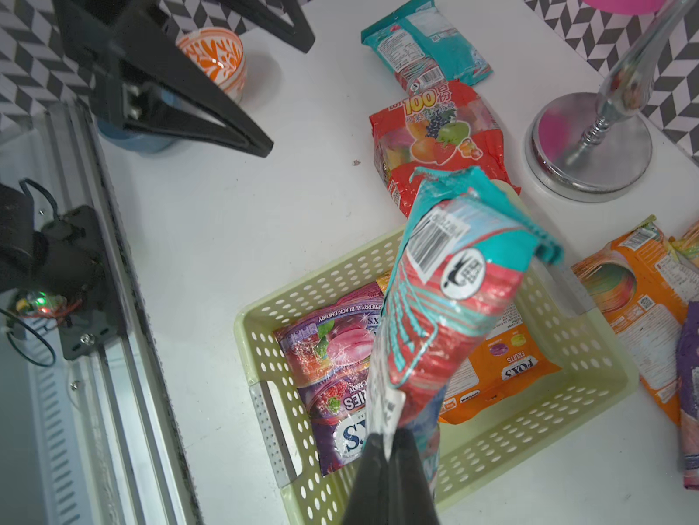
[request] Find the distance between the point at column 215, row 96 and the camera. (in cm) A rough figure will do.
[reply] 16 cm from the camera.
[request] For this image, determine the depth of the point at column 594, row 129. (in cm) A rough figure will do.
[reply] Approximately 34 cm.
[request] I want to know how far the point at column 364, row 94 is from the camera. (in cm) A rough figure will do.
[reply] Roughly 45 cm from the viewpoint.
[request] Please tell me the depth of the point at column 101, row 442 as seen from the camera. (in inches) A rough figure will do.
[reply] It's 13 in away.
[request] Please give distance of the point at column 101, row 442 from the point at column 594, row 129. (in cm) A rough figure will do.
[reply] Roughly 67 cm in a straight line.
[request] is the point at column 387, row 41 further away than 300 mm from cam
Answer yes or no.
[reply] yes
